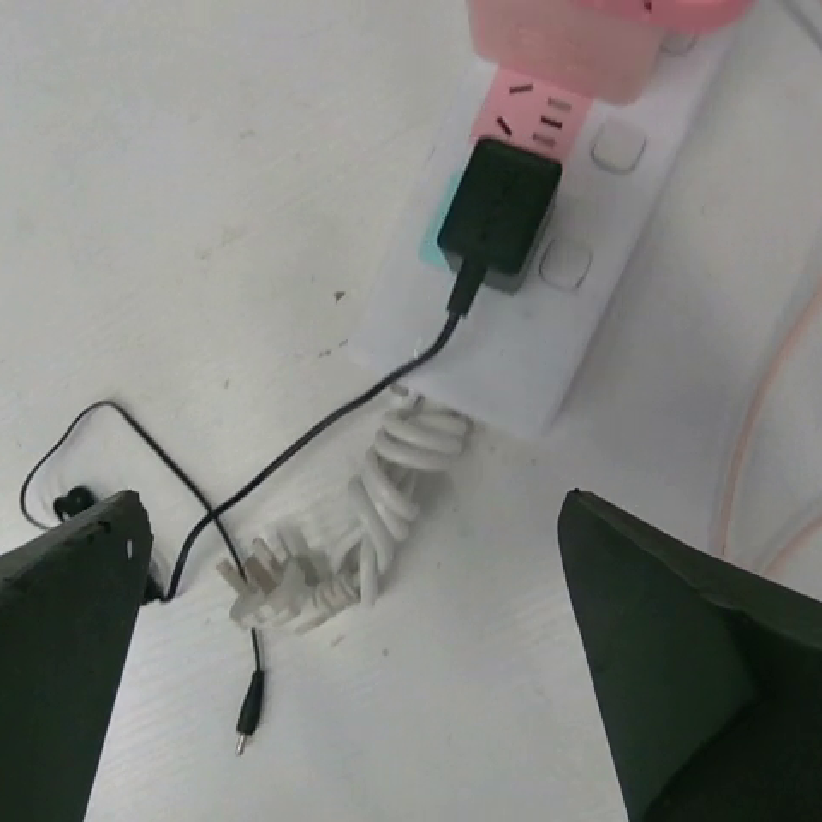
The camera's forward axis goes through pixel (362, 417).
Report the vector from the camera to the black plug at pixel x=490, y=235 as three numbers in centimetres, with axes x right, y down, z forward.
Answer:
(3.7, -4.8, 20.6)
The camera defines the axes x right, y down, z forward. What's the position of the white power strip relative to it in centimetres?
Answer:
(4.9, -1.1, 25.8)
